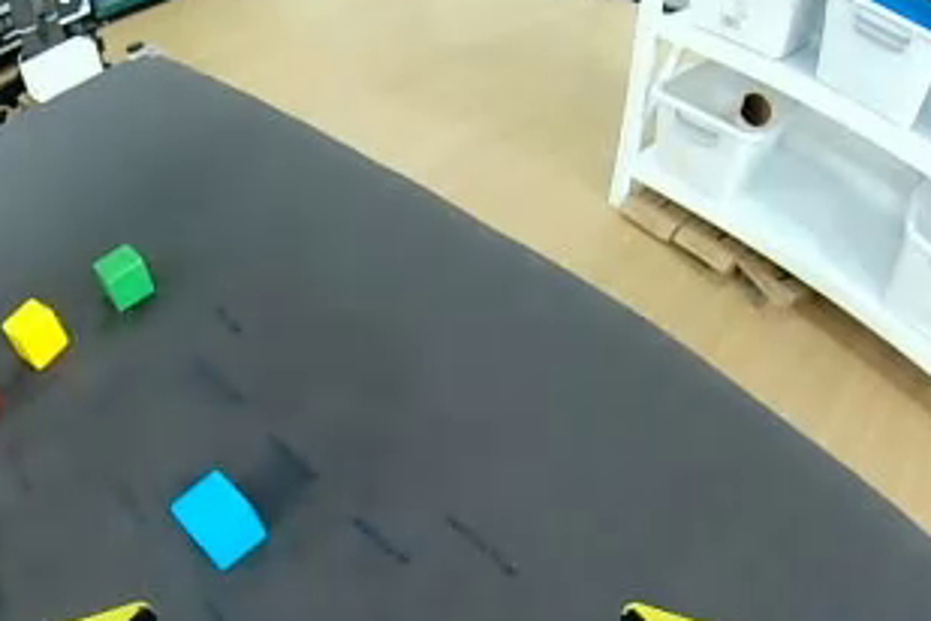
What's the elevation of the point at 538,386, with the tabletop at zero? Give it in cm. 0.0 centimeters
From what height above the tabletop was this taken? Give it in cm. 28.3 centimeters
